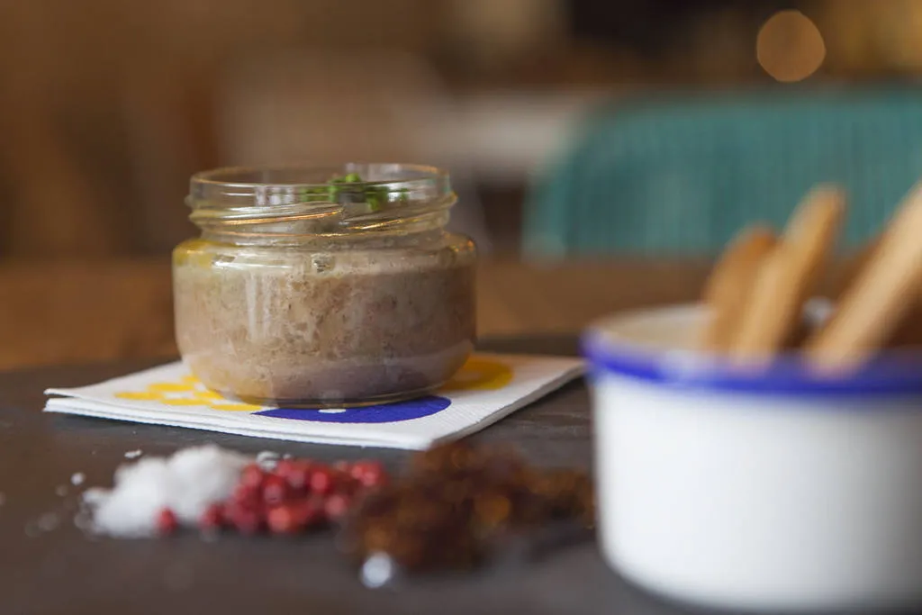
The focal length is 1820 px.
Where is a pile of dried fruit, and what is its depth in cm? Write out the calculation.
Pixel: (463, 507)
Opposite edges: (345, 531), (590, 482)
Apparent size = sqrt((590 - 345)**2 + (531 - 482)**2) = 250 px
Actual size ~ 5.3 cm
Distance = focal length * actual size / apparent size = 1820 * 5.3 / 250 = 38.6 cm
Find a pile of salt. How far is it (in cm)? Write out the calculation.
Pixel: (164, 490)
Opposite edges: (92, 517), (251, 458)
Apparent size = sqrt((251 - 92)**2 + (517 - 458)**2) = 170 px
Actual size ~ 3.7 cm
Distance = focal length * actual size / apparent size = 1820 * 3.7 / 170 = 39.6 cm
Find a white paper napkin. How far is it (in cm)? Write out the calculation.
Pixel: (351, 428)
Opposite edges: (45, 410), (580, 373)
Apparent size = sqrt((580 - 45)**2 + (410 - 373)**2) = 536 px
Actual size ~ 14.8 cm
Distance = focal length * actual size / apparent size = 1820 * 14.8 / 536 = 50.3 cm
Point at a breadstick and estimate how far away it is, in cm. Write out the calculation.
Pixel: (789, 276)
Opposite edges: (745, 361), (835, 188)
Apparent size = sqrt((835 - 745)**2 + (361 - 188)**2) = 195 px
Actual size ~ 3.8 cm
Distance = focal length * actual size / apparent size = 1820 * 3.8 / 195 = 35.5 cm
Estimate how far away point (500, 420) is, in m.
0.493
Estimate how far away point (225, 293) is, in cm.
50.7
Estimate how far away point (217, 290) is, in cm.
50.9
